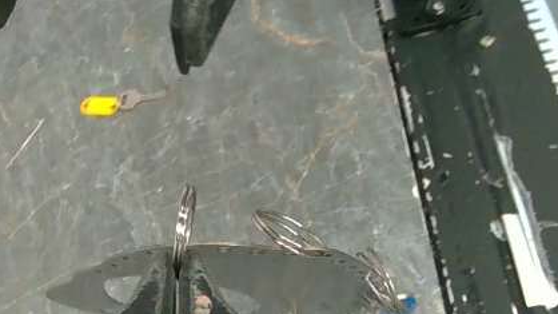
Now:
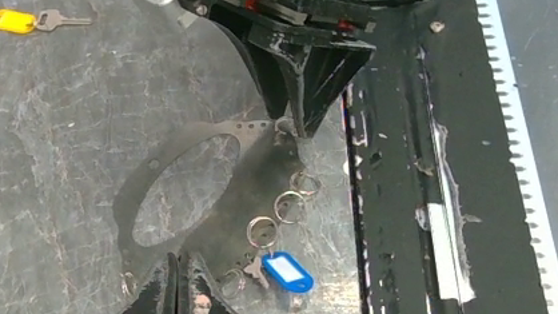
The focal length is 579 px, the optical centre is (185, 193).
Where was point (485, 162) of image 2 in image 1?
[555, 165]
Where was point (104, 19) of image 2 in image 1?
[176, 90]
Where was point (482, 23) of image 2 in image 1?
[534, 28]
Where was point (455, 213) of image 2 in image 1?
[531, 220]
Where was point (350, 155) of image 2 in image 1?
[418, 179]
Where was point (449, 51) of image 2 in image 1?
[503, 62]
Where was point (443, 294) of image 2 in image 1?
[530, 302]
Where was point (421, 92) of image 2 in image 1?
[480, 107]
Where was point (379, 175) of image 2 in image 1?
[449, 194]
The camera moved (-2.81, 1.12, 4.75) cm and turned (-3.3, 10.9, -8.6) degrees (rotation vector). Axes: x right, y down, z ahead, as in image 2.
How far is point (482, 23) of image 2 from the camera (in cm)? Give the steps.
Same point in image 1: (534, 28)
Lens distortion: small
Without the rotation = (534, 28) rotated by (3.3, -10.9, 8.6) degrees = (423, 51)
Disparity in x = 423 - 482 = -59 px
Pixels from centre = 423 - 185 = 238 px
Depth = (focal length * move right - pixels from centre * move ahead) / disparity = (579 * (-2.81) - 238 * 4.75) / (-59) = (-1626.99 - 1130.5) / (-59) = -2757.49 / (-59) = 46.7 cm
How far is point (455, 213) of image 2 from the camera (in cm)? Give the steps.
Same point in image 1: (531, 220)
Lens distortion: small
Without the rotation = (531, 220) rotated by (3.3, -10.9, 8.6) degrees = (390, 225)
Disparity in x = 390 - 455 = -65 px
Pixels from centre = 390 - 185 = 205 px
Depth = (focal length * move right - pixels from centre * move ahead) / disparity = (579 * (-2.81) - 205 * 4.75) / (-65) = (-1626.99 - 973.75) / (-65) = -2600.74 / (-65) = 40.0 cm
